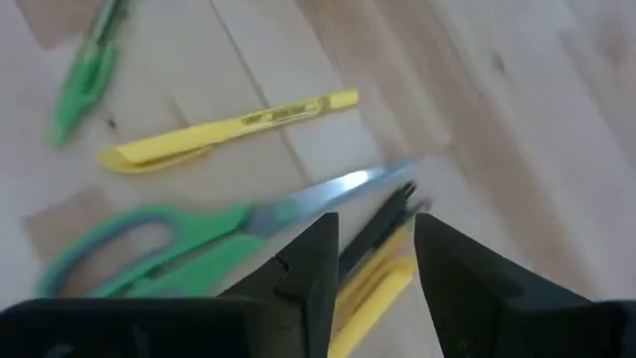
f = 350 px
If this photo were rotated 180 degrees, would the green pen located at (91, 61) end up to the left or right of the black pen located at (378, 220)?
Right

Name the side of the black pen located at (378, 220) where the green pen located at (91, 61) isn't, right or left.
Right

To close the sideways distance to the green-handled scissors, should the arm shift left or right as seen by the wrist camera?
Left

Scanning the image from left to right, would you reach the green-handled scissors after or before the gripper?
Before

Which of the green-handled scissors or the green pen located at (91, 61) would a wiper moving upward from the image's bottom border reach sooner?
The green-handled scissors

Suppose the image is a map with north at the top. Is the green-handled scissors north of the green pen located at (91, 61)?
No

